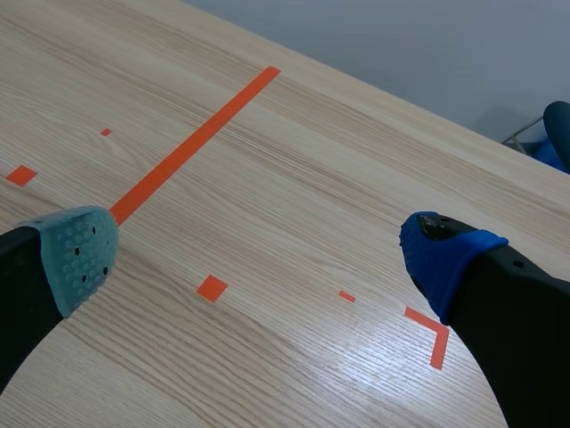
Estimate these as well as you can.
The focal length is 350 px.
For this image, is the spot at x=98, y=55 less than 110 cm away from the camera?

yes

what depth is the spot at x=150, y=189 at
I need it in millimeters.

343 mm

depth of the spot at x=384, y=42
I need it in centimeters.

104.0 cm

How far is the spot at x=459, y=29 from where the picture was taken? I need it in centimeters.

104.4 cm

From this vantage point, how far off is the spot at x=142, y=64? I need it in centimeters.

45.0 cm

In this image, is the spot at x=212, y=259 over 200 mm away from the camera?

yes

